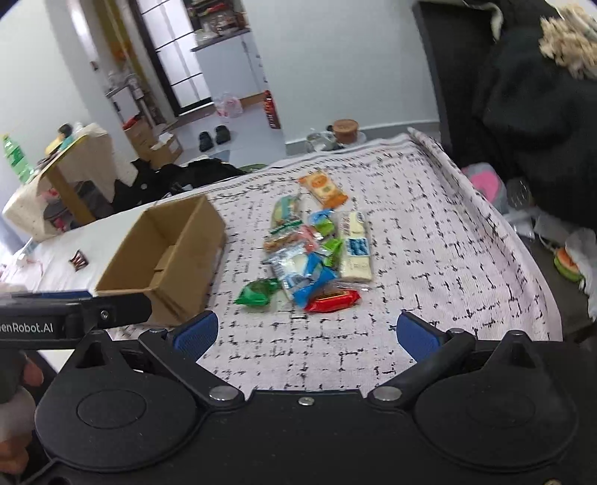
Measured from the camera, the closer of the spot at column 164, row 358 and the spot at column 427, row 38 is the spot at column 164, row 358.
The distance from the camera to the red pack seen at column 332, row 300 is 31.9 cm.
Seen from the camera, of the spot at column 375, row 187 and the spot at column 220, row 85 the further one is the spot at column 220, row 85.
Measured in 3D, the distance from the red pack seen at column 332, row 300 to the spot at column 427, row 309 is 11.0 cm.
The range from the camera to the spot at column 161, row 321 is 33.9 cm.
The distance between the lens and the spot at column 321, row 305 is 32.0 cm.
